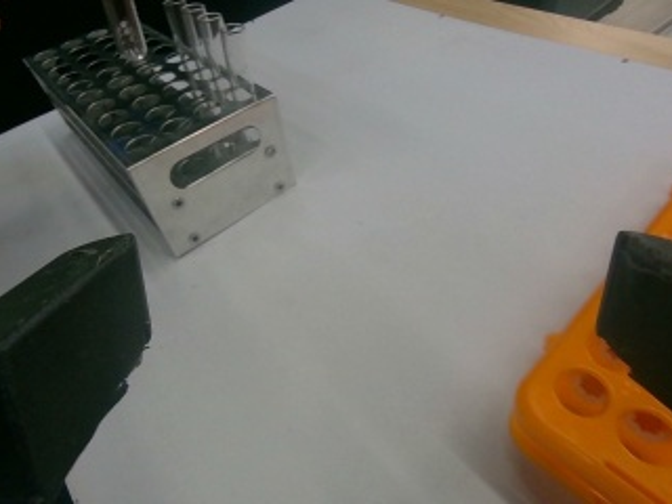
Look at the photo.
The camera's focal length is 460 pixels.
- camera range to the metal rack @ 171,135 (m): 0.267
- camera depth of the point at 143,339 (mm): 85
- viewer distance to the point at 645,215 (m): 0.270
